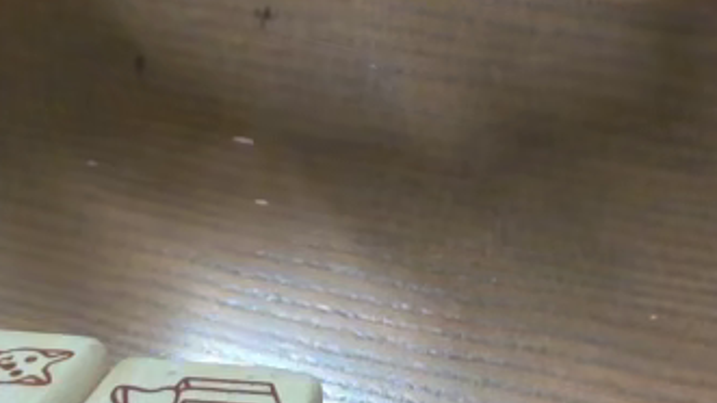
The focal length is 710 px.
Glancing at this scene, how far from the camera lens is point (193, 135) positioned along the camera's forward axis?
0.194 meters

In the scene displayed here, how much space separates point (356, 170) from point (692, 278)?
0.298 ft

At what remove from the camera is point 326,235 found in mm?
189

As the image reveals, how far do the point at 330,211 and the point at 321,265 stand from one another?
1.5cm

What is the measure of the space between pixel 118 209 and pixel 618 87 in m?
0.139

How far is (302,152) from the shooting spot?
19.1 centimetres

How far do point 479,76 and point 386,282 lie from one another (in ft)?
0.197

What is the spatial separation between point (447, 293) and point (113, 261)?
0.302 ft

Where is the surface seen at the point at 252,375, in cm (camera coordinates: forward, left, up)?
(10.4, 1.6, -2.6)

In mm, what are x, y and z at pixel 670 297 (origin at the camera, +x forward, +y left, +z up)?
(179, -80, -25)

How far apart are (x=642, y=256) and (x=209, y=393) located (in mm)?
125

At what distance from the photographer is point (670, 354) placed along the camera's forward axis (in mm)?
178

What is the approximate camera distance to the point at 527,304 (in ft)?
0.599

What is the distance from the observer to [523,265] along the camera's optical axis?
0.602 feet

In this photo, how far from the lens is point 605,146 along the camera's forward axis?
0.184 meters

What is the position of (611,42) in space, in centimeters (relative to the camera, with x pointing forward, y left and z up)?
(18.5, -6.6, 4.2)

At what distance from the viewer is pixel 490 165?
186mm

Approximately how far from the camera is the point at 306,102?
192 millimetres
